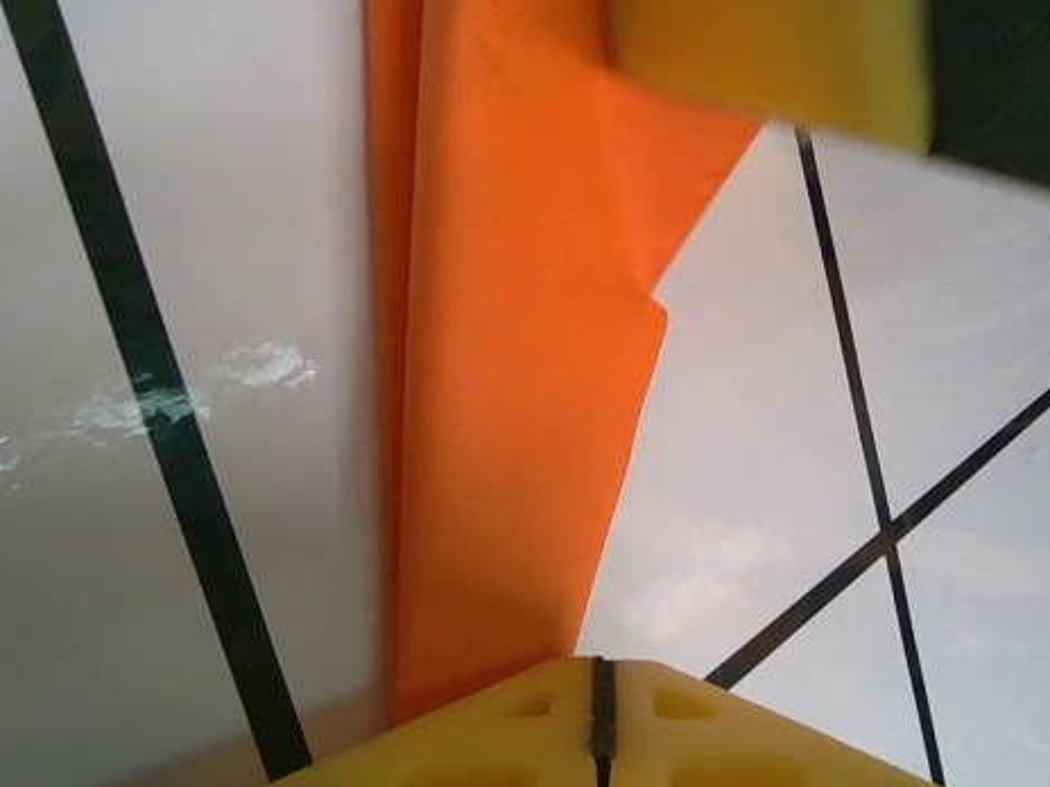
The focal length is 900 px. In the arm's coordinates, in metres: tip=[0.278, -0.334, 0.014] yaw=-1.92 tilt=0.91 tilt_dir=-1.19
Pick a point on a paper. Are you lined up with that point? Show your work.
Paper: at (508, 331)
Going straight down, the gripper lands at: (558, 691)
Gap right in the image ~ -0.010 m
Gap up in the image ~ 0.039 m
Image right, in the arm's axes = (cos(yaw), sin(yaw)) = (cos(-1.92), sin(-1.92)) = (-0.342, -0.940)
Image up, in the arm's axes = (-sin(yaw), cos(yaw)) = (0.940, -0.342)
Move = gap right * image right + gap up * image up = -0.010 * (-0.342, -0.940) + 0.039 * (0.940, -0.342) = (0.040, -0.004) m
Goal = tip + move = (0.278, -0.334) + (0.040, -0.004) = (0.318, -0.338) m
Distance to move = sqrt(0.040**2 + (-0.004)**2) = 0.040 m
Lined up (within 0.02 m)? 0.040 >= 0.02, so no
